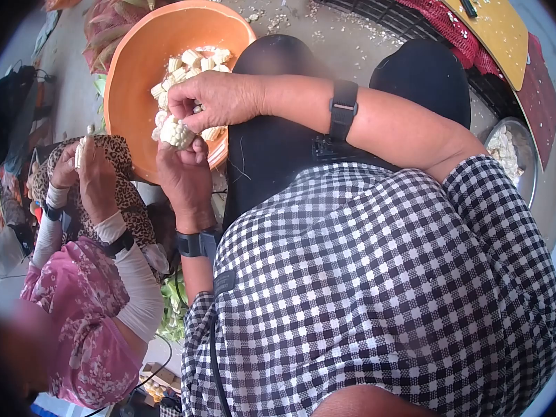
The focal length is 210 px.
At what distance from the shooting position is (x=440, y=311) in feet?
0.32

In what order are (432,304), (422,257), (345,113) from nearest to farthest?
1. (432,304)
2. (422,257)
3. (345,113)

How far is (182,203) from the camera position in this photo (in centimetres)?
25.8

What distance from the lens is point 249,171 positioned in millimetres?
301

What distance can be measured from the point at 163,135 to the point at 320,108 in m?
0.20

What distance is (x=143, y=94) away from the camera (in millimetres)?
553

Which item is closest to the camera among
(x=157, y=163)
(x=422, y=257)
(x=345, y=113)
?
(x=422, y=257)

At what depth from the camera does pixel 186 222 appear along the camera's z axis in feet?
0.89

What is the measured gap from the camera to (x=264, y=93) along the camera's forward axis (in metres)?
0.20

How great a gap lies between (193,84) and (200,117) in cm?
4.1

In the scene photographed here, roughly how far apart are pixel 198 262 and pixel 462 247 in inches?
12.47

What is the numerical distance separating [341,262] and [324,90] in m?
0.17

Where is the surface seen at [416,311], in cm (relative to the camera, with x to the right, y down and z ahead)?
(9.2, 6.9, 10.7)

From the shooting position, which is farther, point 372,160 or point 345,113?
point 372,160

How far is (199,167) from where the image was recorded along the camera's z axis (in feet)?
0.97

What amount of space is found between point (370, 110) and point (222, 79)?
15.5 centimetres

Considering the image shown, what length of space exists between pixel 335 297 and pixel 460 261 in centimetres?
10.1

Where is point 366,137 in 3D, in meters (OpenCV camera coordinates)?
(0.089, -0.073, 0.195)

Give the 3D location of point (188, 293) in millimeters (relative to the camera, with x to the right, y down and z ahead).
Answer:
(-149, 140, 310)

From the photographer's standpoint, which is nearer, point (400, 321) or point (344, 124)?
point (400, 321)

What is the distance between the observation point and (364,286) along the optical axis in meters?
0.15

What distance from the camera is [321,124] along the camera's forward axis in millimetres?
208

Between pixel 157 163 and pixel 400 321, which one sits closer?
pixel 400 321
